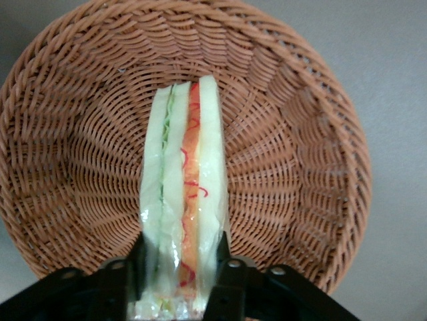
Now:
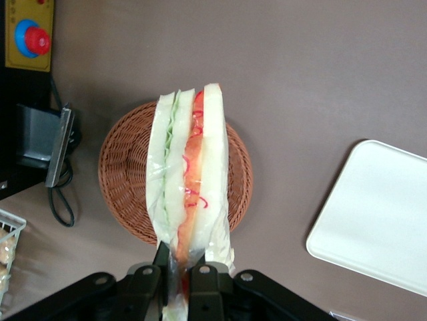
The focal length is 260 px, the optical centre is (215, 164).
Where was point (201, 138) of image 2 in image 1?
moved
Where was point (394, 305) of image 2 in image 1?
out of view
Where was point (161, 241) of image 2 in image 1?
on the gripper
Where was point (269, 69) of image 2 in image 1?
out of view
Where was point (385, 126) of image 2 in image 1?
out of view
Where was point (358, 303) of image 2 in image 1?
out of view
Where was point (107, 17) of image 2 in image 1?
out of view
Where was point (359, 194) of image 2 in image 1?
out of view
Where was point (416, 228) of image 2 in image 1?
out of view
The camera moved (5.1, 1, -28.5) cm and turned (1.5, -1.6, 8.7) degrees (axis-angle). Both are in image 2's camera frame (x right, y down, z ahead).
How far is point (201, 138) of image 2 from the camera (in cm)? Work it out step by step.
In image 1: it moved, so can't triangulate
Depth by eye ≈ 15.1 cm
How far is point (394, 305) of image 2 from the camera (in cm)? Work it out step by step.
In image 1: out of view, so can't triangulate
Depth by eye ≈ 57.0 cm
